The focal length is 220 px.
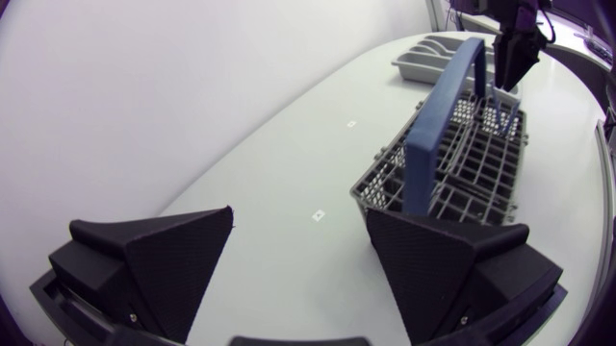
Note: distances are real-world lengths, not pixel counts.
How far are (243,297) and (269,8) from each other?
702 millimetres

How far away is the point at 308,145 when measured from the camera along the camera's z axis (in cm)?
48.2

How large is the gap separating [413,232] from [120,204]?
67.8cm

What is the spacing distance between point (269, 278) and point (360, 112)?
40.0 cm

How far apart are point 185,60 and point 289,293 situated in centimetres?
55.1

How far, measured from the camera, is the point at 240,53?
539 millimetres

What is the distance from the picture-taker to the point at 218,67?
52.0 cm

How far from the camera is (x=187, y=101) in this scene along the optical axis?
19.73 inches

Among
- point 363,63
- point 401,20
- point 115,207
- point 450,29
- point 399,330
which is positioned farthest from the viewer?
point 450,29

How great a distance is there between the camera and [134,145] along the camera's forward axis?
445 millimetres

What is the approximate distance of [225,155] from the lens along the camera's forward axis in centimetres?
60.2

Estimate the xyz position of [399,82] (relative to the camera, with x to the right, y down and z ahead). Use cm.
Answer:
(27.6, -20.4, 52.7)

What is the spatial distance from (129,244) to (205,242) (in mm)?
37

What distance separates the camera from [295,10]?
0.58 m

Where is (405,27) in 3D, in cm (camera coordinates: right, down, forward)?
(56.7, -68.9, 91.0)

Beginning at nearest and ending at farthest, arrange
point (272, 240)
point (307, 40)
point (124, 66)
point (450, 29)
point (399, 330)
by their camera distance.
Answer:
point (399, 330)
point (272, 240)
point (124, 66)
point (307, 40)
point (450, 29)

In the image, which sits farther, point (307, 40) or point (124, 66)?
point (307, 40)

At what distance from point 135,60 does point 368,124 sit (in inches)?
22.57

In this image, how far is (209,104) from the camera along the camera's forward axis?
540 mm

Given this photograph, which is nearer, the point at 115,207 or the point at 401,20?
the point at 115,207

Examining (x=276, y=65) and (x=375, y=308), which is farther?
(x=276, y=65)

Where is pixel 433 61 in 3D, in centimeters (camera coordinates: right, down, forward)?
(36.7, -25.9, 47.1)

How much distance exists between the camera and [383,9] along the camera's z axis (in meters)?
0.78
